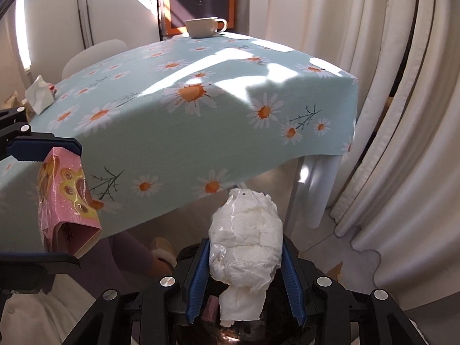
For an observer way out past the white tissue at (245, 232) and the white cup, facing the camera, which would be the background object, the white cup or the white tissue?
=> the white tissue
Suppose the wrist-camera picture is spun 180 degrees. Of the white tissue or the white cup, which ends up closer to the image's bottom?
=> the white cup
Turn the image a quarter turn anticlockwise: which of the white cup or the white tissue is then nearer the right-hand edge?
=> the white tissue
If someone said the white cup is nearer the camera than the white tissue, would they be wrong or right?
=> wrong
